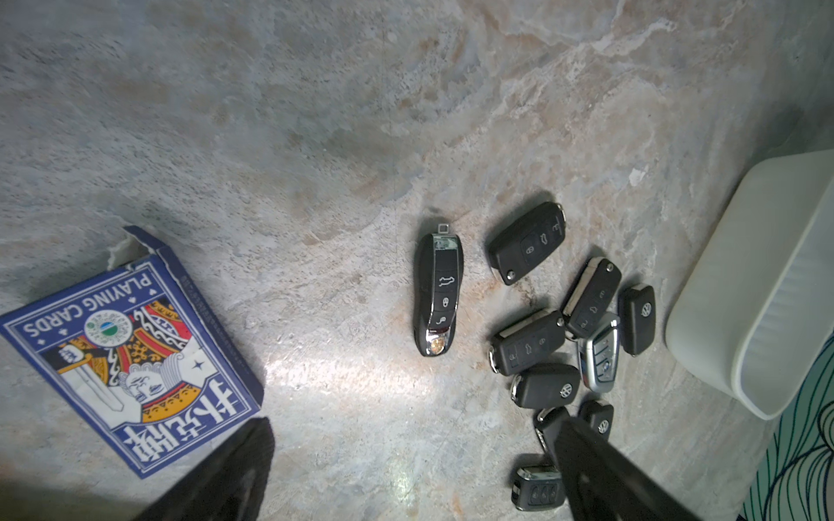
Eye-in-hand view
Q: For an observer opposite the camera and looking at it, does the black Volkswagen fob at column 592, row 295 appear to the left of the chrome-trimmed car key at column 441, row 248?
A: Yes.
Q: In the camera image, with column numbers increasing leftward, does the black Volkswagen fob have a larger or smaller column number than the gripper?
A: Smaller.
Q: Compared with panning right, does panning the camera left carry less or more chance of the blue playing-card box at column 126, row 341 blocking the middle of the view?
A: More.
